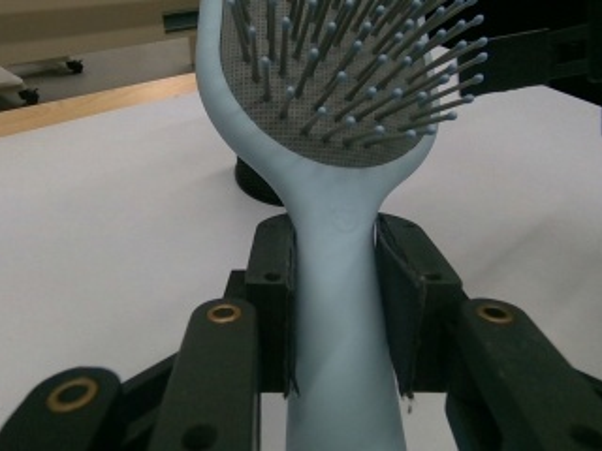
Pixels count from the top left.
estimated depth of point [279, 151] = 0.082 m
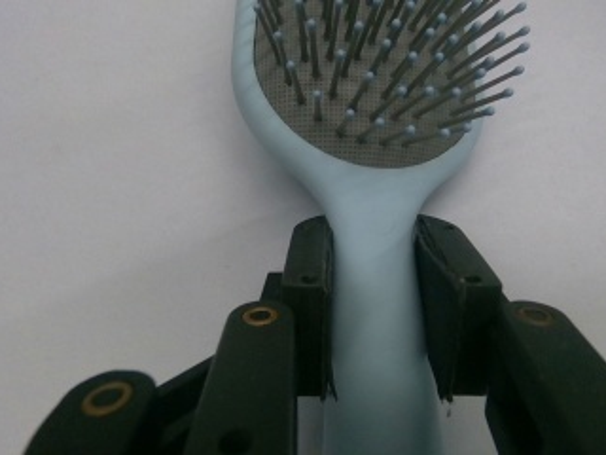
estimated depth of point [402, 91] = 0.082 m
